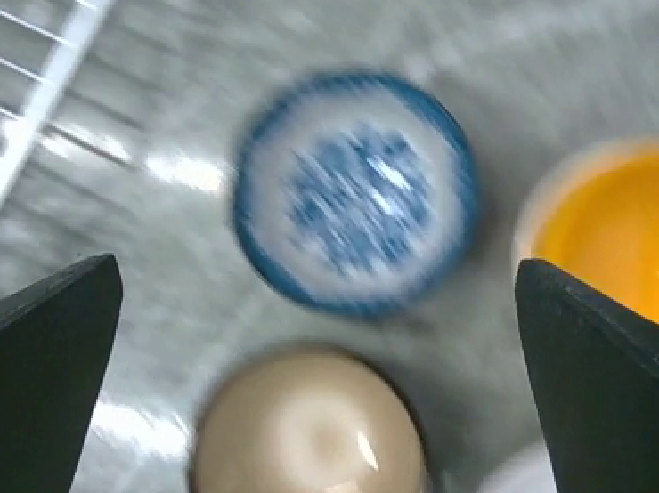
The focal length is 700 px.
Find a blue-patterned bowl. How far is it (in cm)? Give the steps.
Position in the image: (357, 173)
Endpoints: (237, 173), (477, 213)
Apparent span = sqrt((477 - 237)^2 + (213 - 173)^2) = 243 px
Real span ≈ 11.8 cm
Depth = focal length * real span / apparent span = 700 * 11.8 / 243 = 34.0 cm
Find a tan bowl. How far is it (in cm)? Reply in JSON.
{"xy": [307, 467], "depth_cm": 36.9}
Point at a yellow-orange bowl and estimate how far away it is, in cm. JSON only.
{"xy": [642, 218], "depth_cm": 32.5}
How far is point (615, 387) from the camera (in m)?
0.096
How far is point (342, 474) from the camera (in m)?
0.365
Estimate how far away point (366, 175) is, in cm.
37.7
